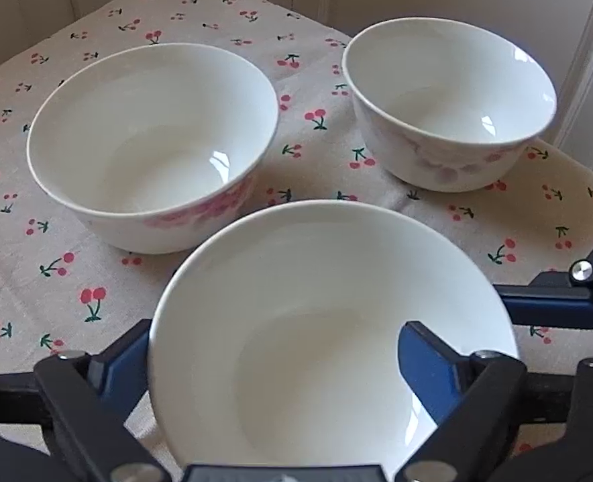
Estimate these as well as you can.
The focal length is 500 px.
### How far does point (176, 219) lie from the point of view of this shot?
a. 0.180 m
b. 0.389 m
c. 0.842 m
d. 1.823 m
a

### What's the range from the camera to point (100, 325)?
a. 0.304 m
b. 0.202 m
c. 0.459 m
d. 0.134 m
b

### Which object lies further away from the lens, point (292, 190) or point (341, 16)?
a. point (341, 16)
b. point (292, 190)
a

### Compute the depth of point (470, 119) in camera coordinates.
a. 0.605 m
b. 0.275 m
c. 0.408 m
b

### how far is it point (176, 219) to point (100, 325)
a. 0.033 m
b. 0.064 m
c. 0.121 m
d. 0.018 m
b

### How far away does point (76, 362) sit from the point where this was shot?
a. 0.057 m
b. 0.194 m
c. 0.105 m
c

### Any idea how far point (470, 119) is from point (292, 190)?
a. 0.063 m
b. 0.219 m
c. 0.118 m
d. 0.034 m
c

